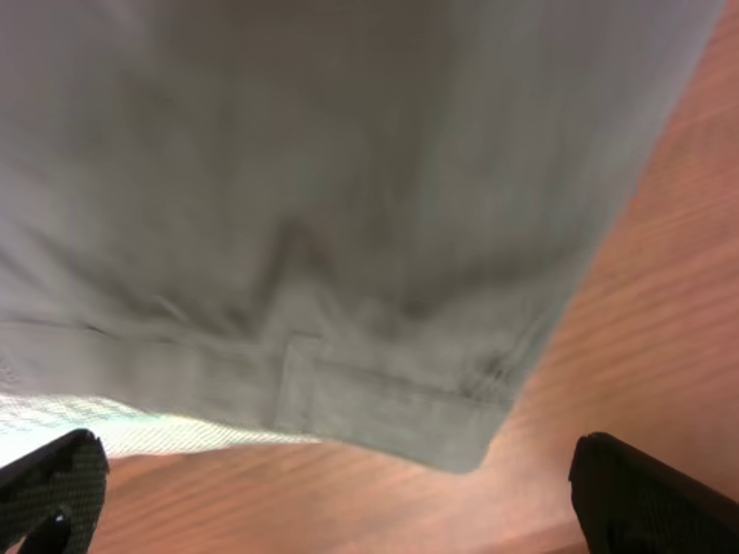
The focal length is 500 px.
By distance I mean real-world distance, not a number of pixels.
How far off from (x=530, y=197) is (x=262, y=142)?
0.08m

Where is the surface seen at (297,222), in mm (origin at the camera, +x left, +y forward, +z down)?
(22, 152, -17)

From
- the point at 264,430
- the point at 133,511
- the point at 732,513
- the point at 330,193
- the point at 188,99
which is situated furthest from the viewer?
the point at 133,511

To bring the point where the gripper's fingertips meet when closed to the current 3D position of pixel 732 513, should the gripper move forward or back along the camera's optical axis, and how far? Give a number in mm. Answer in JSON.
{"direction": "back", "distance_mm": 29}

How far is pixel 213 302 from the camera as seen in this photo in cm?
16.5

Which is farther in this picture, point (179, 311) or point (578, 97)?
point (179, 311)

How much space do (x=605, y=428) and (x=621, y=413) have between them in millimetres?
10

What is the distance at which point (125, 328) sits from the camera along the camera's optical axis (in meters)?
0.17

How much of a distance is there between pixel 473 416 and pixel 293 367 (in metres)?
0.08

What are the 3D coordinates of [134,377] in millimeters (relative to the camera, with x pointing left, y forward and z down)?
(87, 179, 37)

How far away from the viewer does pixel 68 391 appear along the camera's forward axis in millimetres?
179

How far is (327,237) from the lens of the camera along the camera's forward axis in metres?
0.16

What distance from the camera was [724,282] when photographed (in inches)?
7.38

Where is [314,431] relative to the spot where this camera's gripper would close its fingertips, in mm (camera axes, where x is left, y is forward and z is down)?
(17, 113, 30)

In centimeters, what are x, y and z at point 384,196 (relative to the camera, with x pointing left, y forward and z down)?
(-0.4, 15.1, -2.4)

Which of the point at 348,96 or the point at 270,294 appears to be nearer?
the point at 348,96

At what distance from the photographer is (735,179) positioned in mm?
163

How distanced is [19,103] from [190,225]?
5.3cm

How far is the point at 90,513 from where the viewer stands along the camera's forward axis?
0.09 m

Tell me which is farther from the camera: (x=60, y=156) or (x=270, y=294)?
(x=270, y=294)

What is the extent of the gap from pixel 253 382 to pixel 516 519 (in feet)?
0.55

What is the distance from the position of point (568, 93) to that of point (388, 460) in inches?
6.46

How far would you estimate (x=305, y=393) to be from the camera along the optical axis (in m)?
0.19

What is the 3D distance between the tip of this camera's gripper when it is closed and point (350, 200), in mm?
80

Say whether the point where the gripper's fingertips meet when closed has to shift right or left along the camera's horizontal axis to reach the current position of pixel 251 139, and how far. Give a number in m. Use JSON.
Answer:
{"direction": "left", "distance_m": 0.026}

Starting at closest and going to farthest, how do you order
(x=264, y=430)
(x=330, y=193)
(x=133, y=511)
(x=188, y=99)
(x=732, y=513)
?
(x=732, y=513), (x=188, y=99), (x=330, y=193), (x=264, y=430), (x=133, y=511)

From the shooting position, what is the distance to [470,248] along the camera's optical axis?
0.544 feet
